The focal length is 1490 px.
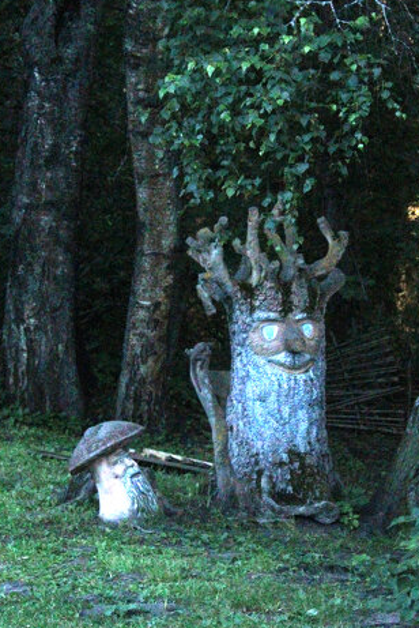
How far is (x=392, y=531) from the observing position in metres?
11.2

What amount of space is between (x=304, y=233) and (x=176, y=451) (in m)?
4.78

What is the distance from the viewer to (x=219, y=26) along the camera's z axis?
42.8ft

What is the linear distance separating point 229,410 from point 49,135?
24.2 feet

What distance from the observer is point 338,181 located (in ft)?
64.7

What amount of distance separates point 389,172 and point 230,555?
423 inches

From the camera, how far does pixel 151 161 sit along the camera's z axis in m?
16.9

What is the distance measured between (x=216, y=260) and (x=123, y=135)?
9.48 meters

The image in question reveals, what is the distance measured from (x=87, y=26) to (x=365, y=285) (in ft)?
17.3

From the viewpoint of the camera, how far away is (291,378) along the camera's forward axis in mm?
11695

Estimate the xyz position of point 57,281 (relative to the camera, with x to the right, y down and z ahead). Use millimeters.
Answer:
(-1861, -399, 18354)

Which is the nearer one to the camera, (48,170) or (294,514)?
(294,514)

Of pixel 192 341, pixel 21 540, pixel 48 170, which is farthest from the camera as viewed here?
pixel 192 341

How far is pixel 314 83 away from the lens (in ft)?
41.5

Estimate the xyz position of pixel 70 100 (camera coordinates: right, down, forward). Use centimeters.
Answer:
(-171, -261, 1841)

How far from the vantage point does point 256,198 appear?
706 inches

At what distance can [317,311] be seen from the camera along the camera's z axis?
11959mm

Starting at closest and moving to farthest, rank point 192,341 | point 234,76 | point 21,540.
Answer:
point 21,540, point 234,76, point 192,341

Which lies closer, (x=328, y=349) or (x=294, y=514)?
(x=294, y=514)

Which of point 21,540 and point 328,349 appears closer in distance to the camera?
point 21,540

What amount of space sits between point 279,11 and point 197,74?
34.5 inches

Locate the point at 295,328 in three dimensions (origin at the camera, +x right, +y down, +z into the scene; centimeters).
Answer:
(68, 12, 1177)

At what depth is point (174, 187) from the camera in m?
17.2
